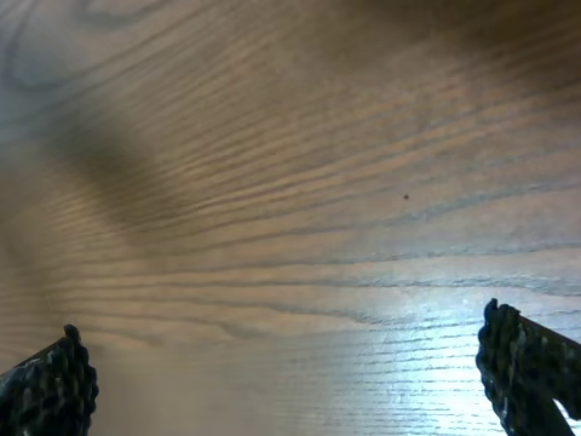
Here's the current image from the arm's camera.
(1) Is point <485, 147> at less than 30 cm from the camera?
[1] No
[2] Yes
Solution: 2
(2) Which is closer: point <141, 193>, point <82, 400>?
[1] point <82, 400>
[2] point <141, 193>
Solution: 1
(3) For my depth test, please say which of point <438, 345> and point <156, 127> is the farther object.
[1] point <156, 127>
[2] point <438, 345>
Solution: 1
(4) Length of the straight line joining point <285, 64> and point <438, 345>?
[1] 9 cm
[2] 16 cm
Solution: 2
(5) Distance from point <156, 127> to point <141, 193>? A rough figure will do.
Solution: 5 cm
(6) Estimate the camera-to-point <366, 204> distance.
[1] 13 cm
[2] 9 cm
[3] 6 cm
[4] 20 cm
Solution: 4
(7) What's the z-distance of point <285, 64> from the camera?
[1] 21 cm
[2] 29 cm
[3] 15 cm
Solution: 1
